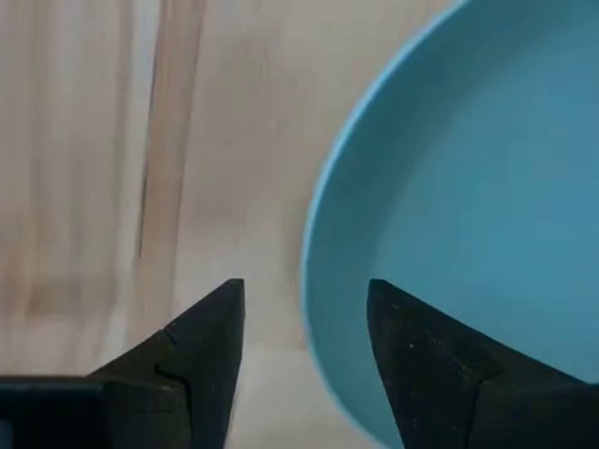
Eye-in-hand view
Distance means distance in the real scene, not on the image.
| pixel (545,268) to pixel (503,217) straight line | 0.03 meters. |
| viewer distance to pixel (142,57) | 0.12 meters. |
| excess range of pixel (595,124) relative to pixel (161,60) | 0.03 meters. |
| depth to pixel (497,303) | 0.16 meters. |
